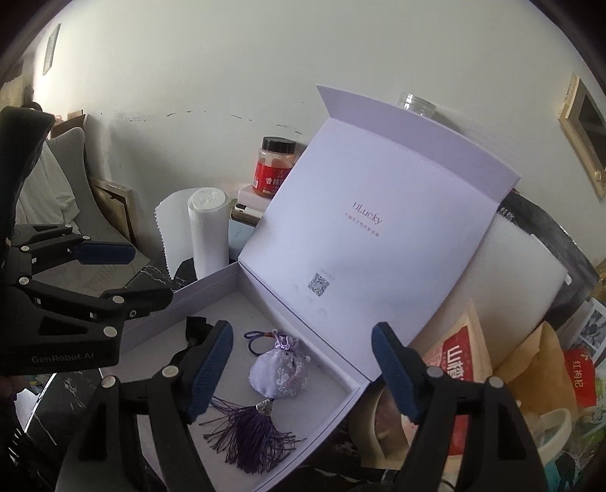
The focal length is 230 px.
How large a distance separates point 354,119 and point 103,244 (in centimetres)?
28.3

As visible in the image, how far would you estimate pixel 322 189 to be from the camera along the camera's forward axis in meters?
0.26

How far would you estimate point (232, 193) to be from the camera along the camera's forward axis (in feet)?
1.70

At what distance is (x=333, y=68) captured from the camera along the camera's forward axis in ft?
0.96

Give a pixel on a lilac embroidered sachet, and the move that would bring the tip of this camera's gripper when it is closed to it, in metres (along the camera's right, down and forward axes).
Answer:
(279,372), offset (-0.025, 0.081, 0.098)

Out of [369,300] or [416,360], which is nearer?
[416,360]

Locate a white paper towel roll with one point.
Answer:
[208,235]

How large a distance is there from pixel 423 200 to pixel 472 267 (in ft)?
0.27

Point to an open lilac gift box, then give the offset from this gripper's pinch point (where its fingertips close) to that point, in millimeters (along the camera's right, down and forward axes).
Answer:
[212, 282], offset (-117, -9, 160)

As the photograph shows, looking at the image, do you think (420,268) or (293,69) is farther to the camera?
(293,69)

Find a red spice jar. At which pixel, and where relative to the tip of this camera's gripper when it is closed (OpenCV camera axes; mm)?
[274,166], offset (-49, -203, 254)

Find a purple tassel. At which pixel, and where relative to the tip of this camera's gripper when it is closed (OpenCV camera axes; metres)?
(249,435), offset (-0.056, 0.149, 0.065)

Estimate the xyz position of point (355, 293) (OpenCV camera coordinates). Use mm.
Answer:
(55, 33, 231)

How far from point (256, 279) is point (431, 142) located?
25.4 cm

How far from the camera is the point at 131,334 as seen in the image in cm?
21.6

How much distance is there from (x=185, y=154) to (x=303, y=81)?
0.34 metres

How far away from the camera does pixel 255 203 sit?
0.43 meters

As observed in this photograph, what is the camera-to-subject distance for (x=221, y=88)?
0.37m

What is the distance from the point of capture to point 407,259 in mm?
209

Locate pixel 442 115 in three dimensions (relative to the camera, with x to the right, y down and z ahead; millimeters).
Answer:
(235, -243, 277)

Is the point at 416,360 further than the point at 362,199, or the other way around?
the point at 362,199

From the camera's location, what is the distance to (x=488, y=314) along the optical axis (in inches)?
6.76
